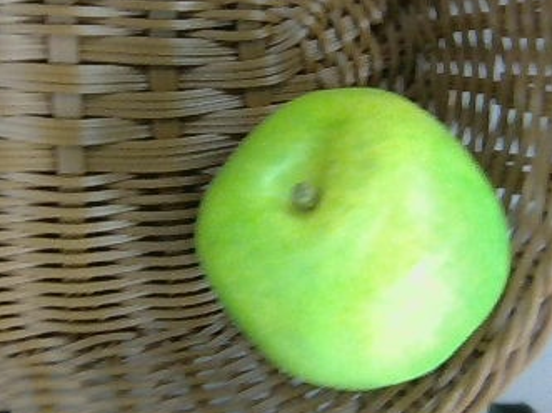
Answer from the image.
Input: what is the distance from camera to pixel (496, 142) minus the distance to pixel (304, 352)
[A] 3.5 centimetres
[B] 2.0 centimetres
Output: A
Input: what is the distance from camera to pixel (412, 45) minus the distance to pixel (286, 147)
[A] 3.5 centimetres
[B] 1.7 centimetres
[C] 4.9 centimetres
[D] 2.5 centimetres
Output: C
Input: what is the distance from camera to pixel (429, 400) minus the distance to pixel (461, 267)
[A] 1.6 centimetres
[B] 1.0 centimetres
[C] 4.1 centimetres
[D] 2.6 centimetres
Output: C
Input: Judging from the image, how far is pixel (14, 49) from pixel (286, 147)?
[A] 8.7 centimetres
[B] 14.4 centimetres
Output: A
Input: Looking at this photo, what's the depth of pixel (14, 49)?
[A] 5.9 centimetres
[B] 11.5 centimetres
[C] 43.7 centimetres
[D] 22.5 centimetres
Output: D
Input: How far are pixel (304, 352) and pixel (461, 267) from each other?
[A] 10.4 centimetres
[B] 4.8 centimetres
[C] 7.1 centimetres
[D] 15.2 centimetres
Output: B
